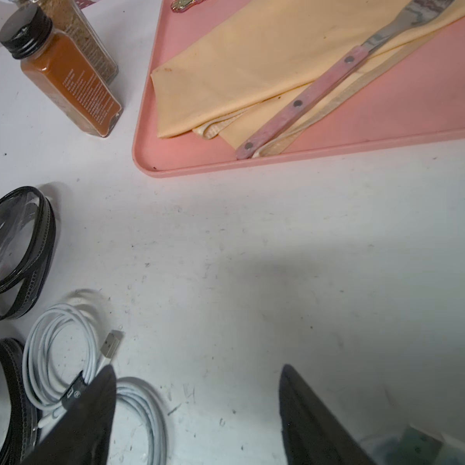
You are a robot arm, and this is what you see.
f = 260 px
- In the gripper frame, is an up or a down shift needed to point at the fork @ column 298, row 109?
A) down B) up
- B
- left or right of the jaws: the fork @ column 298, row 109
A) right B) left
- A
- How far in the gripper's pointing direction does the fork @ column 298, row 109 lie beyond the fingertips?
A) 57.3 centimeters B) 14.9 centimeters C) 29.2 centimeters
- B
